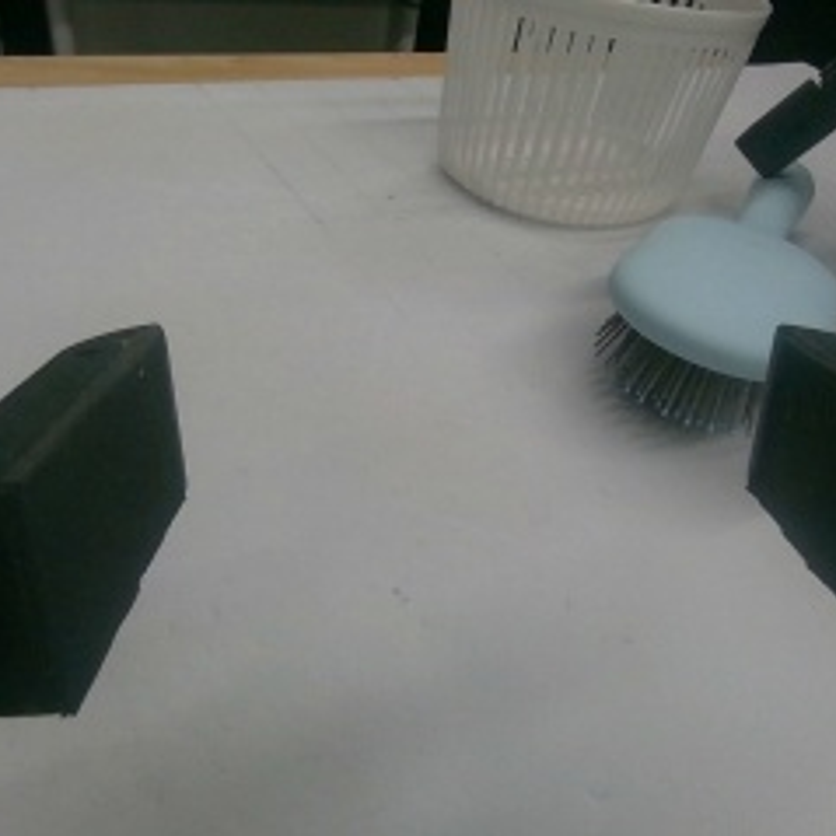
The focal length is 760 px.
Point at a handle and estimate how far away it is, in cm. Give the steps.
Location: (778, 201)
Endpoints: (752, 185), (802, 210)
Apparent size = √((802 - 752)² + (210 - 185)²) = 56 px
Actual size ≈ 2.5 cm
Distance = focal length · actual size / apparent size = 760 · 2.5 / 56 = 33.9 cm
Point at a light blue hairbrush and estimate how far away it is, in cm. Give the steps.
Location: (715, 281)
Endpoints: (608, 366), (826, 269)
Apparent size = √((826 - 608)² + (366 - 269)²) = 239 px
Actual size ≈ 8.1 cm
Distance = focal length · actual size / apparent size = 760 · 8.1 / 239 = 25.8 cm
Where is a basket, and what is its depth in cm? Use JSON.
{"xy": [585, 78], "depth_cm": 29.3}
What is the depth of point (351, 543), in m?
0.189
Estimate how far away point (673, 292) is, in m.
0.228
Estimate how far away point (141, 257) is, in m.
0.267
